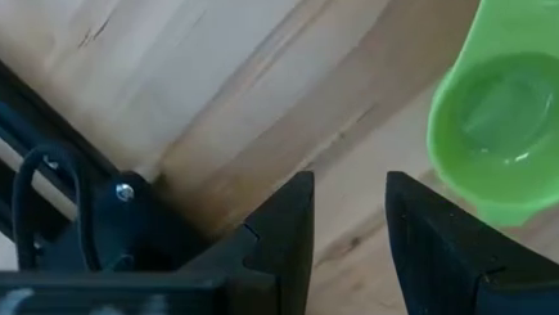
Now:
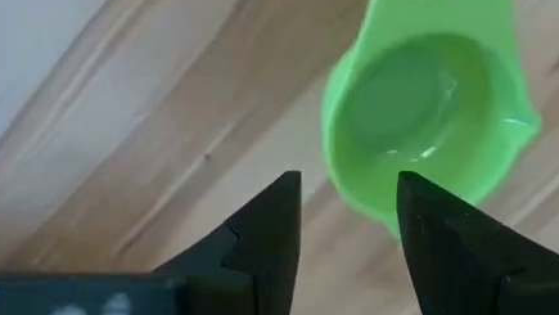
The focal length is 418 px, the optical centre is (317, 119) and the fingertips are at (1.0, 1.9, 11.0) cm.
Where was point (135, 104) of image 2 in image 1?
[297, 86]
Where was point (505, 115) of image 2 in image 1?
out of view
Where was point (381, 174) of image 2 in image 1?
[480, 168]
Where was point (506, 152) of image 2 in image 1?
out of view
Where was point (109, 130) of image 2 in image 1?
[279, 102]
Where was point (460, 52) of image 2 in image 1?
[556, 70]
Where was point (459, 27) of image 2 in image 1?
[550, 49]
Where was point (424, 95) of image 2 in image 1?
[525, 106]
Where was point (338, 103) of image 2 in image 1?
[438, 104]
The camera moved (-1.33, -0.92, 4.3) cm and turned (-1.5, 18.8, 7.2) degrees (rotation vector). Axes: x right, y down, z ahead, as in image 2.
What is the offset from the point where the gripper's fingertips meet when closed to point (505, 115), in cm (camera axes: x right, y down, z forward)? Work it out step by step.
Match in image 1: out of view, so can't triangulate
Estimated depth ≈ 13.5 cm
Right of the camera = (x - centre x) × depth / focal length = (505 - 317) × 13.5 / 418 = 6.1 cm
Down from the camera = (y - centre y) × depth / focal length = (115 - 119) × 13.5 / 418 = -0.1 cm
Offset = (right, down, depth) - fingertips = (6.1, -0.1, 13.5) - (1.0, 1.9, 11.0) = (5.1, -2.0, 2.5) cm
If I closed now, would that point be between the fingertips? no
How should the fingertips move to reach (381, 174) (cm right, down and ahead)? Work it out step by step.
Match in image 1: (480, 168)
Lens distortion: small
Corrected for the turn = (480, 168) rotated by (1.5, -18.8, -7.2) degrees = (339, 143)
Disparity in x = 339 - 381 = -42 px
Pixels from centre = 339 - 317 = 22 px
Depth = (focal length × move right - pixels from centre × move ahead) / disparity = (418 × (-1.33) - 22 × 4.3) / (-42) = (-555.94 - 94.6) / (-42) = -650.54 / (-42) = 15.5 cm
Right of the camera = (x - centre x) × depth / focal length = (381 - 317) × 15.5 / 418 = 2.4 cm
Down from the camera = (y - centre y) × depth / focal length = (174 - 119) × 15.5 / 418 = 2.0 cm
Offset = (right, down, depth) - fingertips = (2.4, 2.0, 15.5) - (1.0, 1.9, 11.0) = (1.4, 0.1, 4.5) cm
If I closed now, would that point be between the fingertips? no
